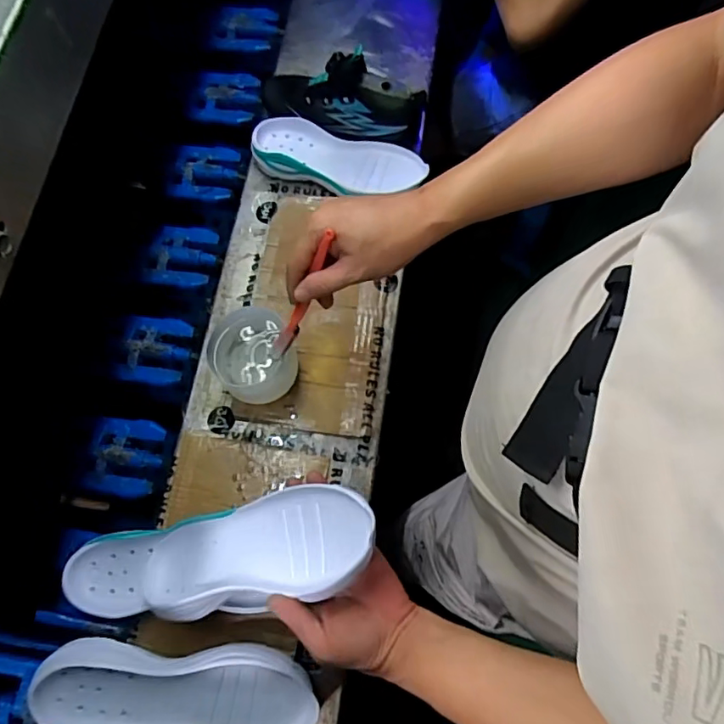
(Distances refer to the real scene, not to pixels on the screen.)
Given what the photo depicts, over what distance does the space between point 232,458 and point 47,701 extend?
27.5cm

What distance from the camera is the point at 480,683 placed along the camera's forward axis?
15.75 inches

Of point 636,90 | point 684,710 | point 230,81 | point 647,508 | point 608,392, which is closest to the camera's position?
point 684,710

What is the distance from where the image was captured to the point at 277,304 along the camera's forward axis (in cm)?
67.6

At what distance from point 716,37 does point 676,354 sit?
0.788ft

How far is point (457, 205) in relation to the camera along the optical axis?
16.12 inches

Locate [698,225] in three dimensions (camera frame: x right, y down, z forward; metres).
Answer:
(0.150, -0.061, 0.242)

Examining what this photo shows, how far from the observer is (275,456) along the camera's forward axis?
621 millimetres

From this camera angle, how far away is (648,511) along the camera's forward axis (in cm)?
23.3

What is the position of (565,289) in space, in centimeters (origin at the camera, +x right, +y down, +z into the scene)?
(13.3, -4.8, 35.3)

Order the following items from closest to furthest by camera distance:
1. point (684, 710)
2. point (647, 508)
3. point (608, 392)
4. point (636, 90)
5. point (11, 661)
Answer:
point (684, 710) → point (647, 508) → point (608, 392) → point (636, 90) → point (11, 661)

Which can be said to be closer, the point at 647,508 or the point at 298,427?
the point at 647,508

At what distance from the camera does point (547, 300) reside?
0.369 m

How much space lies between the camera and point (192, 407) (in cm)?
64.5

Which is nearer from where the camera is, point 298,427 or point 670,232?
point 670,232

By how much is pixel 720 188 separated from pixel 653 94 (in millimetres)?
174

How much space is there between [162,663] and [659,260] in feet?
1.720

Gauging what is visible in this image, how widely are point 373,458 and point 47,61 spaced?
0.514m

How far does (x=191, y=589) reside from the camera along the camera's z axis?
0.505 metres

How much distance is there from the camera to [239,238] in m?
0.709

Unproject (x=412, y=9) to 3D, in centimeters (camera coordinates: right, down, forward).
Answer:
(8.0, -55.7, 84.2)

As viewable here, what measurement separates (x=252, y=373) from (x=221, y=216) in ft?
1.499
